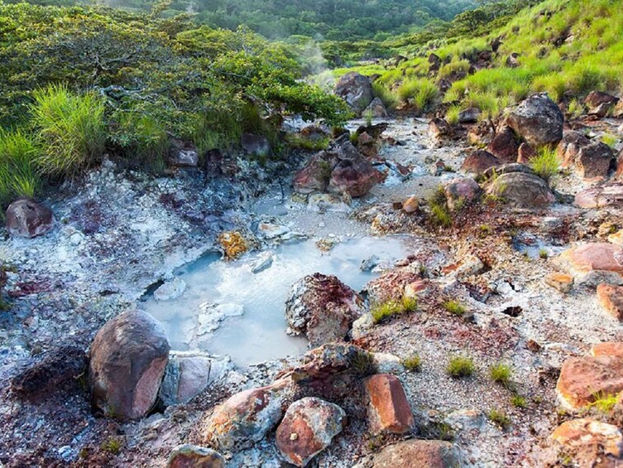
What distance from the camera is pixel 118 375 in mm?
2457

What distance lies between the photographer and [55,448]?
2.28m

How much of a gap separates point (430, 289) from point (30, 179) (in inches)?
150

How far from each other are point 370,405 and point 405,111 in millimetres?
8289

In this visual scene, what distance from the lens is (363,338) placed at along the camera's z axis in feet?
9.75

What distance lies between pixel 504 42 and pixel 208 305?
12.7 meters

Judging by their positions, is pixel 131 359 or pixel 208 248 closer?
pixel 131 359

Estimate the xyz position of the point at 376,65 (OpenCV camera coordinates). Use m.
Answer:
(2.70, -7.04, 18.63)

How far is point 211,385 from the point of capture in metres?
2.73

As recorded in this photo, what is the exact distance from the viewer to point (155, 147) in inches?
186

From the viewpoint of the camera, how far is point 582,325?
2.84 meters

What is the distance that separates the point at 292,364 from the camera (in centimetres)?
283

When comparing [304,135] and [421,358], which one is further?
[304,135]

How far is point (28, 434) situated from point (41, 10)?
22.6 feet

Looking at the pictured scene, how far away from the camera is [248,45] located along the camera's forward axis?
7.73m

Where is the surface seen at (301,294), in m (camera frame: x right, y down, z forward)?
(-0.08, 0.46, 3.36)

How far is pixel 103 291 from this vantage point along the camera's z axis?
351 cm

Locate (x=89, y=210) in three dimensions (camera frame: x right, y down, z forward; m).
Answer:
(-2.09, -0.22, 4.18)

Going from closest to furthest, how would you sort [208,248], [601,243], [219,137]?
1. [601,243]
2. [208,248]
3. [219,137]

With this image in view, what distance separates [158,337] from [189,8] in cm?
3726

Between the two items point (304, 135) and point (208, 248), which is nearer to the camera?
point (208, 248)

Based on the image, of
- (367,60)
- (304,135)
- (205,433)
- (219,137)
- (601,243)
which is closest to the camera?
(205,433)

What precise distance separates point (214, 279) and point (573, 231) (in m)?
3.17
